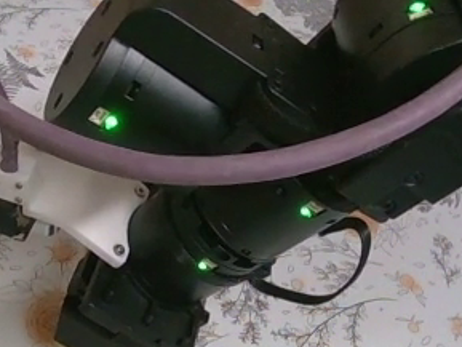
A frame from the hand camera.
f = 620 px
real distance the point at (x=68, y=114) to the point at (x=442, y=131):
12.1 centimeters
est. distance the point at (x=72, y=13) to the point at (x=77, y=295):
39.5 centimeters
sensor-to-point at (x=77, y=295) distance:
29.8 centimeters
